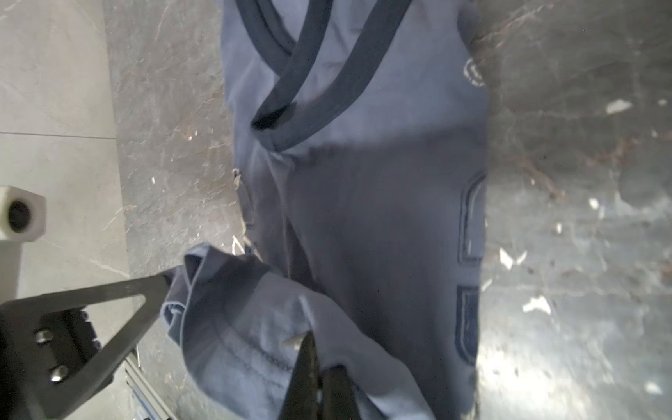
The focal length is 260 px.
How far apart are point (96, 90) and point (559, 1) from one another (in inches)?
26.50

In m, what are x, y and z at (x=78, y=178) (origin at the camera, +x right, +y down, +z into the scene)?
(-0.487, -0.055, 0.472)

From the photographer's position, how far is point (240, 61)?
8.72 inches

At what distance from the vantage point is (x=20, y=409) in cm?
12.9

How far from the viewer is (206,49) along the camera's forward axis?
0.259 metres

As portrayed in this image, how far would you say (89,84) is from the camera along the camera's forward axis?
0.463 meters

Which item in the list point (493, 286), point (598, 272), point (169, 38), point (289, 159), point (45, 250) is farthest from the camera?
point (45, 250)

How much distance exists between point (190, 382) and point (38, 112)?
0.490 metres

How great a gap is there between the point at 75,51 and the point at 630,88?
0.711m

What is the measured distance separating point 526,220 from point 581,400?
0.084 m

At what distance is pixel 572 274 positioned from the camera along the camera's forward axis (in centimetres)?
12.9

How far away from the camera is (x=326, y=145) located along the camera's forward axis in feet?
0.565

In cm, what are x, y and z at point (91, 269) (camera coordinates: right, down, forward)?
(-48.9, 11.2, 50.7)

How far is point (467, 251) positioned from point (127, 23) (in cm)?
50.9

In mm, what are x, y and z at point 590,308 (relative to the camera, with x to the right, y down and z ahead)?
(116, 42, 127)

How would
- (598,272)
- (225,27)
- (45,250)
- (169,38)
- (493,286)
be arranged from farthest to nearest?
(45,250) → (169,38) → (225,27) → (493,286) → (598,272)

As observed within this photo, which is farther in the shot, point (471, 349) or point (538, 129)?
point (471, 349)

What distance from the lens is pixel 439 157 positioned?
14.2 cm

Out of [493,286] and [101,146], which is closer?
[493,286]

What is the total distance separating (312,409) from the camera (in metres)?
0.066

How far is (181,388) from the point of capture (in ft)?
1.344

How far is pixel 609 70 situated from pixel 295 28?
173 mm

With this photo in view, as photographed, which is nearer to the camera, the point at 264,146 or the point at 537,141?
the point at 537,141
